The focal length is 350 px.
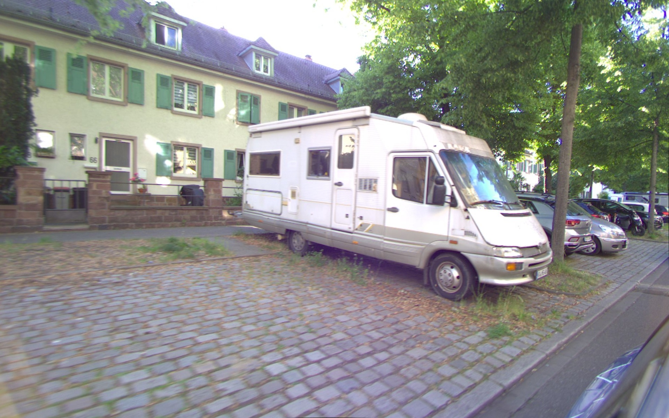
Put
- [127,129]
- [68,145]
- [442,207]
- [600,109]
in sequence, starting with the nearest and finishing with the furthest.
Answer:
[442,207]
[68,145]
[127,129]
[600,109]

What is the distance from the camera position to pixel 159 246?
7.05 m

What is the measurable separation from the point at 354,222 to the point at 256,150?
3.66 metres

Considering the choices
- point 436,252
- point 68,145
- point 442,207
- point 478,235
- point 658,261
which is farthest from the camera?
point 68,145

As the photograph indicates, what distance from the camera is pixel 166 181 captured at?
14.7 meters

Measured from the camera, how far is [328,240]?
672 centimetres

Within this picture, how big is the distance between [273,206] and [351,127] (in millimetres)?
2892

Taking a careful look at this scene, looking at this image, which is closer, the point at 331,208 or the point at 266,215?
the point at 331,208

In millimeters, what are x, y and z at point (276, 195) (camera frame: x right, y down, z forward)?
(-1253, -218, 8024)

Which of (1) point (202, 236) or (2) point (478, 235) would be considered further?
(1) point (202, 236)

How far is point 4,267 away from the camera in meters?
5.06

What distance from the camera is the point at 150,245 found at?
23.2ft

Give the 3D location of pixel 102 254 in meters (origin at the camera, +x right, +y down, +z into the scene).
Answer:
(-4.10, 0.85, 6.24)

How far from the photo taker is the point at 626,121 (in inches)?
580

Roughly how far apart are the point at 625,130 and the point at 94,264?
20.4 meters

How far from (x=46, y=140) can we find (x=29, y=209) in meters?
4.86

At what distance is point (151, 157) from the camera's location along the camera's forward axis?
14.3 metres

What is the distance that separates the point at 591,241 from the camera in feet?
27.6

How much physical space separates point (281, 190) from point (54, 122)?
9.99 m

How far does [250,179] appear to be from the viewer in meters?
8.87

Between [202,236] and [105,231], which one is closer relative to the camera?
[202,236]

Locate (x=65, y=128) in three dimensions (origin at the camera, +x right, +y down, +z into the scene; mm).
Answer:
(-9494, -2658, 12412)

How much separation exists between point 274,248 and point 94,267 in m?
3.44
